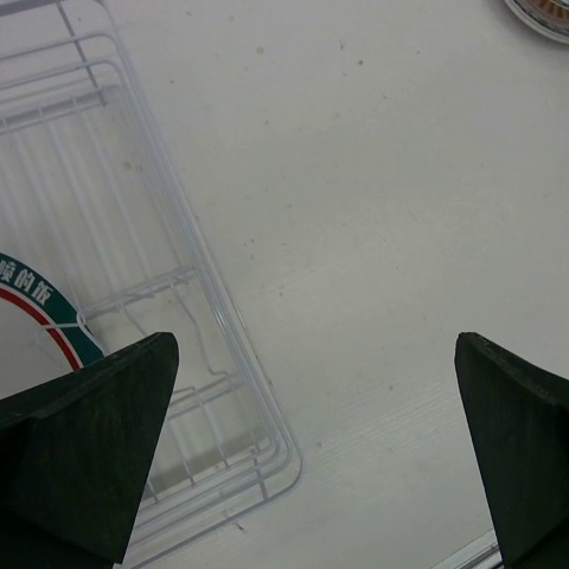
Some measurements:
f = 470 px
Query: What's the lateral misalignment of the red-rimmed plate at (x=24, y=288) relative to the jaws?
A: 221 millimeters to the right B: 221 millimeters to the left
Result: B
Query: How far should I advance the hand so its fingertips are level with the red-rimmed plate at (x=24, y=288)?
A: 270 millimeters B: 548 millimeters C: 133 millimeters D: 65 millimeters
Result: C
